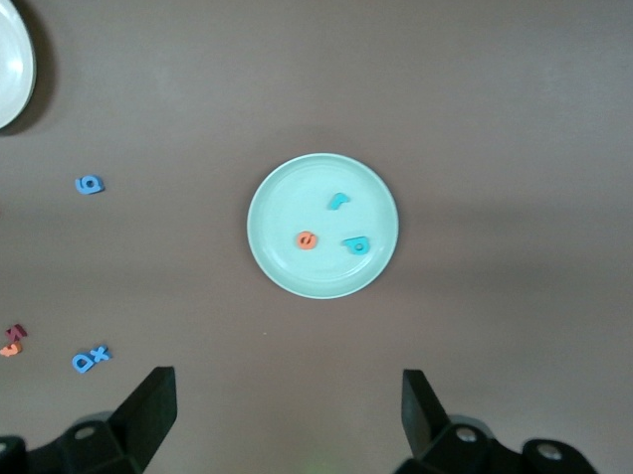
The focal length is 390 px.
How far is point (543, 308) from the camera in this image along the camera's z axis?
0.552m

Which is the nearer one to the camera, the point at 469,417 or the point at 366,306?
the point at 366,306

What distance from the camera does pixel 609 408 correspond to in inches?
23.15

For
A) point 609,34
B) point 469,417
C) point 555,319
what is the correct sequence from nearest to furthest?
point 609,34
point 555,319
point 469,417

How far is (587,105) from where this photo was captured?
1.571 ft

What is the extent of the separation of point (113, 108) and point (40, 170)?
5.64 inches

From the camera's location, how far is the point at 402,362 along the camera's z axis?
1.923 feet

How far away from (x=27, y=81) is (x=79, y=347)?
0.393m

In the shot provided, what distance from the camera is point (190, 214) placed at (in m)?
0.542

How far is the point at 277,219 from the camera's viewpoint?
1.739ft

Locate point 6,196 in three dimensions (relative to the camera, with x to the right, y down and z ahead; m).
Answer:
(-0.444, -0.059, 0.548)

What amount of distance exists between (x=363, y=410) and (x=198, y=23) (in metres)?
0.605

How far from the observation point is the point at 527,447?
0.098 metres

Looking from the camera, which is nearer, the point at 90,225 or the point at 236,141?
the point at 236,141

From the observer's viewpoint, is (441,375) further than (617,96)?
Yes

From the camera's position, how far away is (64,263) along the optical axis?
1.875 feet

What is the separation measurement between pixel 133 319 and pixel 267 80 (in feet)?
1.330

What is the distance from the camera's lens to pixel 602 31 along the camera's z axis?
17.99 inches

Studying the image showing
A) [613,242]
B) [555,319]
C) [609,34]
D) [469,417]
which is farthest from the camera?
[469,417]

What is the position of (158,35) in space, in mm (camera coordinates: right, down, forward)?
(-199, -255, 483)

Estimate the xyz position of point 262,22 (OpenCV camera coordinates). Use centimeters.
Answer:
(-6.7, -26.6, 47.3)

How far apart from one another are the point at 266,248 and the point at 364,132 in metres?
0.205

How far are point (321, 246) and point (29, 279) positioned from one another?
44.9 cm
